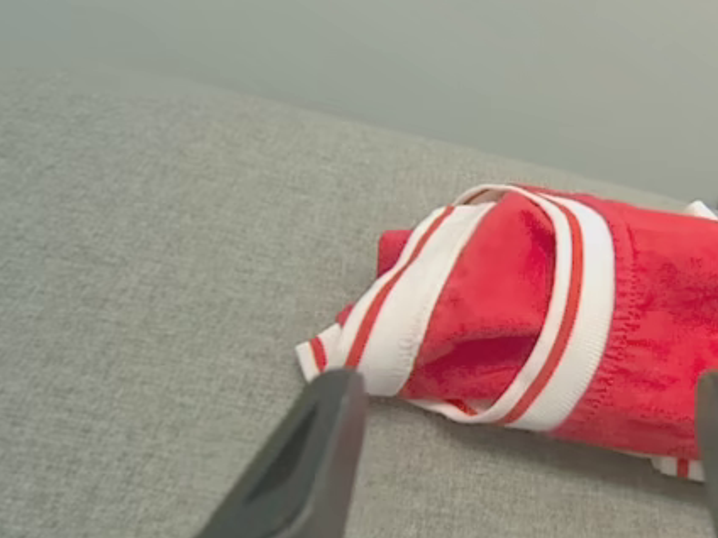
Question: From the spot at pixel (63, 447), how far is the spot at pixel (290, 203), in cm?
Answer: Straight line: 13.2 cm.

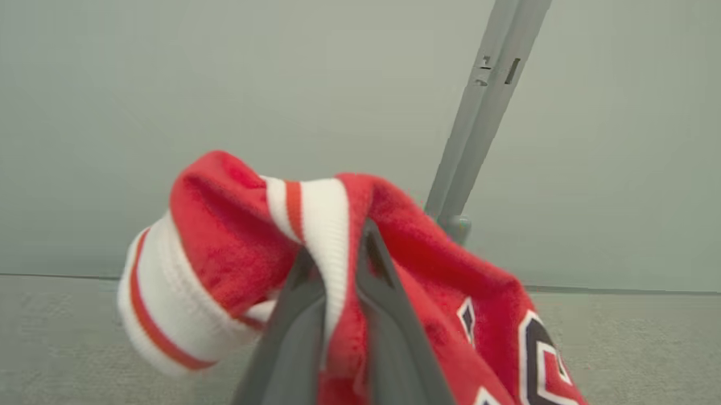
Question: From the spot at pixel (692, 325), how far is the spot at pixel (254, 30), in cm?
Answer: Straight line: 47.2 cm.

